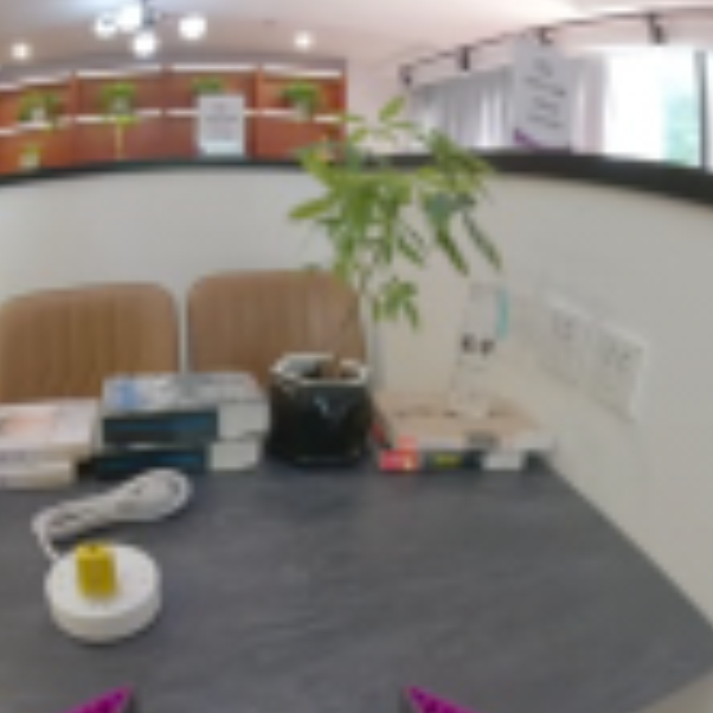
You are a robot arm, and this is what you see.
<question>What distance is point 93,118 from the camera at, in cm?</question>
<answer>Close to 425.9 centimeters.</answer>
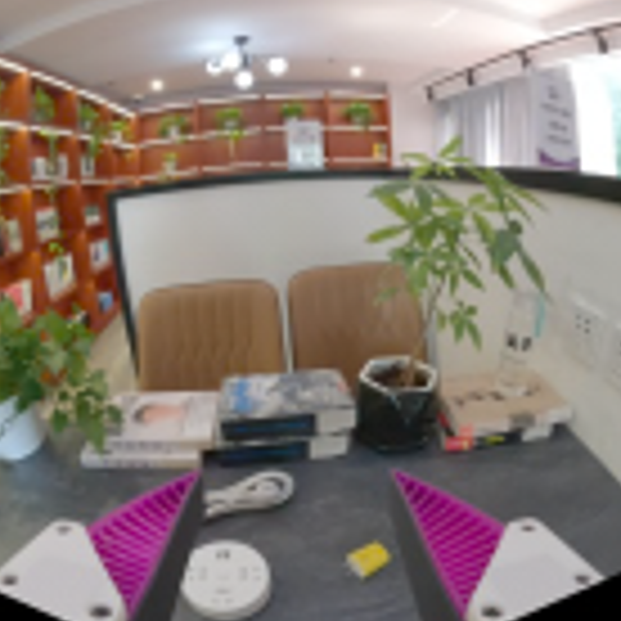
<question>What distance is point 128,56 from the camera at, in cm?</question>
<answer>Close to 238.4 centimeters.</answer>
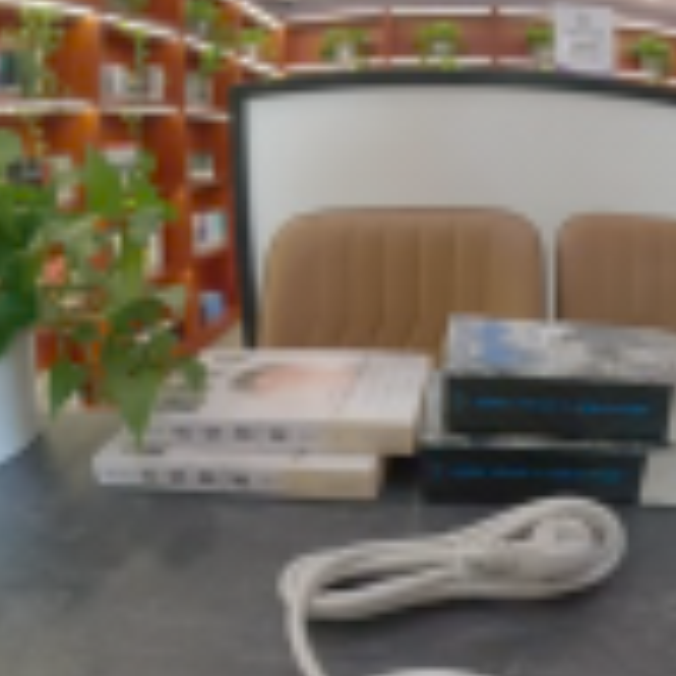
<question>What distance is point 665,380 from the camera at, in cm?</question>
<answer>Close to 34.2 centimeters.</answer>
